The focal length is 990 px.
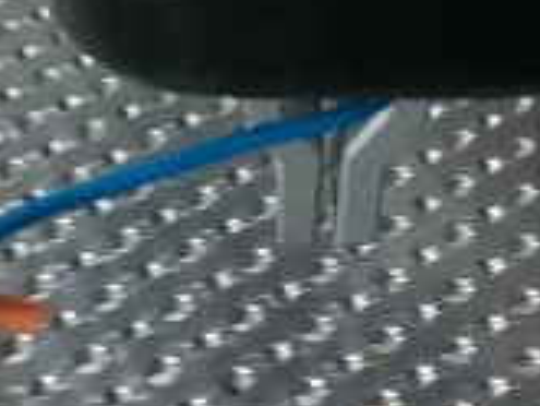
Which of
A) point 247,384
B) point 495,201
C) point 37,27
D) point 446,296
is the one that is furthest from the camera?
point 37,27

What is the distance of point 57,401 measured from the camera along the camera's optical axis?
0.266m

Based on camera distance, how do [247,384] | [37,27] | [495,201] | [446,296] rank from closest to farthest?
[247,384]
[446,296]
[495,201]
[37,27]

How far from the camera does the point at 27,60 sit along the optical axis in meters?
0.339

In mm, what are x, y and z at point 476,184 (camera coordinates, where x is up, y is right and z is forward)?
(6, 67, 322)

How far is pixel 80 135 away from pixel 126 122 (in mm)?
16

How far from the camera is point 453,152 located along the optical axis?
32.9 centimetres

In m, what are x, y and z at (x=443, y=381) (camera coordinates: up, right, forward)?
(-0.050, 0.048, 0.279)

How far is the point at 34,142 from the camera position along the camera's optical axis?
0.317m

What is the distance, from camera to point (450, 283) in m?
0.297

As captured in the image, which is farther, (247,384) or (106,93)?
(106,93)

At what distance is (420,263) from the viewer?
0.989 ft

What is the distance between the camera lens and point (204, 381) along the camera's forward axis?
10.77 inches

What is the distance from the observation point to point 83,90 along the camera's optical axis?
13.09 inches

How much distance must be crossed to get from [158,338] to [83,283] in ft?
0.093

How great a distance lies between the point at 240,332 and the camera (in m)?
0.282

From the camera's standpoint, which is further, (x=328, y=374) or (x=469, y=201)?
(x=469, y=201)

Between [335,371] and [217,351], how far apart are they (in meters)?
0.033

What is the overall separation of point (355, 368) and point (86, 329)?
0.248 ft

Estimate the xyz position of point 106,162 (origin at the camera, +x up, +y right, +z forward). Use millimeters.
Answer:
(13, -53, 319)

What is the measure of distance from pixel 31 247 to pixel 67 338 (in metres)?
0.032
